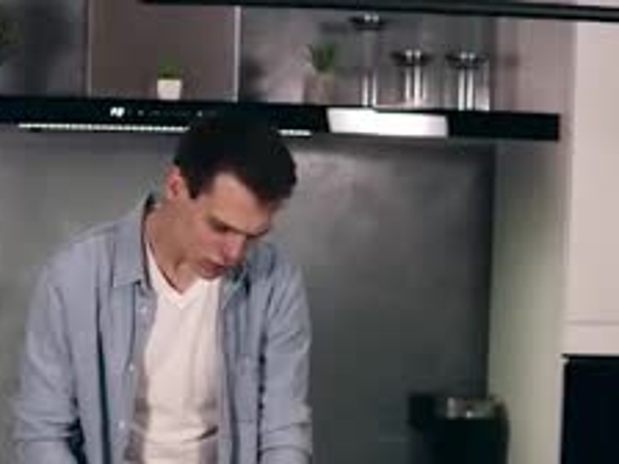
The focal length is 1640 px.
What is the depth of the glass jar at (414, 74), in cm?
398.4
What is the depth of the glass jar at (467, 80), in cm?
398.0
